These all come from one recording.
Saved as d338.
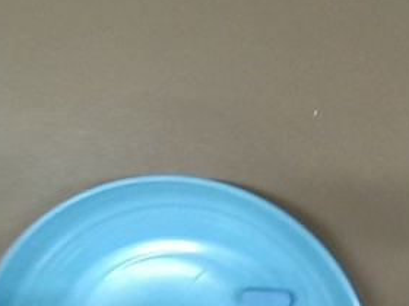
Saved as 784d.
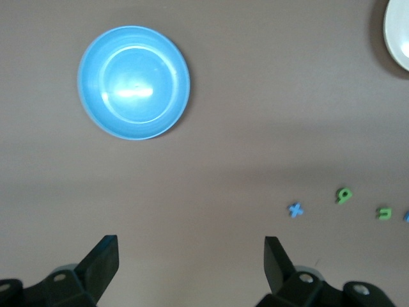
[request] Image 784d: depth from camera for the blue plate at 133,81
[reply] 462 millimetres
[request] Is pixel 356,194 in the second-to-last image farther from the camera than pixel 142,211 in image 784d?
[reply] no
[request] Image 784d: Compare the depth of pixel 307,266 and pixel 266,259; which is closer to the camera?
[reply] pixel 266,259
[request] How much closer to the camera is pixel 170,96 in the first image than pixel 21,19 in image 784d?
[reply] 148 millimetres
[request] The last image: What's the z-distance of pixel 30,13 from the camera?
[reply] 444 millimetres
